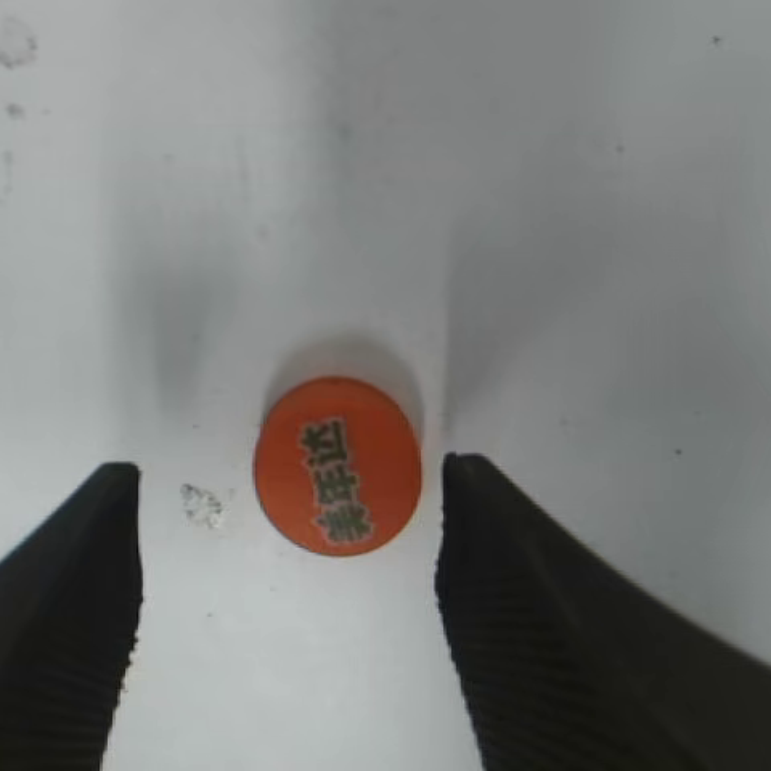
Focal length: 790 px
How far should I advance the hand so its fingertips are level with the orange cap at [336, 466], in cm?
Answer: 1.0
